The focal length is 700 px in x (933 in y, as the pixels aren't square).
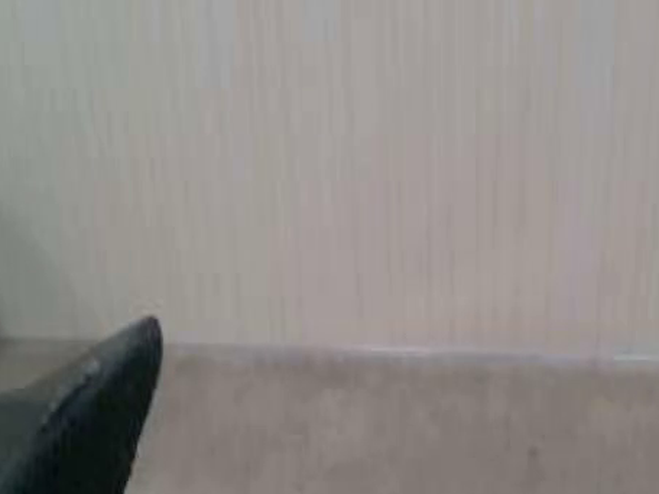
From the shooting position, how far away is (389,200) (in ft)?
3.460

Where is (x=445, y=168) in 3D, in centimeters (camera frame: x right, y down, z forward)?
(16.9, -8.4, 102.0)

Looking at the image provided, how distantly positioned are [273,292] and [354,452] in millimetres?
285

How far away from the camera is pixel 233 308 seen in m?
1.168

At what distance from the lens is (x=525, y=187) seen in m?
1.003

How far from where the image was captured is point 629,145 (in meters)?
0.953

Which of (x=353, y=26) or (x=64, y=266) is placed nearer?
(x=353, y=26)

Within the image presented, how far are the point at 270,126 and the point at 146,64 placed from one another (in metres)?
0.189

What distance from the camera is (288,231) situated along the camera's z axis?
110.5 cm

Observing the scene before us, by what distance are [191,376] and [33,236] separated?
0.317 m

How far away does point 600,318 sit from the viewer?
1.038 meters

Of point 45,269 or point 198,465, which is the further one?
point 45,269

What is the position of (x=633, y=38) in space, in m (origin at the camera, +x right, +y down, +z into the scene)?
(0.400, -0.206, 0.910)

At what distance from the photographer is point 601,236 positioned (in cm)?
99.9

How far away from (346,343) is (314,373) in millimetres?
72

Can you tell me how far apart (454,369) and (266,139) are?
38.5cm

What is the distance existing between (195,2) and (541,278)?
1.894 feet

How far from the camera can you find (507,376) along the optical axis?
1052mm

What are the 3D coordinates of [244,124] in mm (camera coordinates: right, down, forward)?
(-121, -131, 1067)

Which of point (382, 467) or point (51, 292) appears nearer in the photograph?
point (382, 467)

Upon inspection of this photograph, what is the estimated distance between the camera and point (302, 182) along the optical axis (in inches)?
42.32
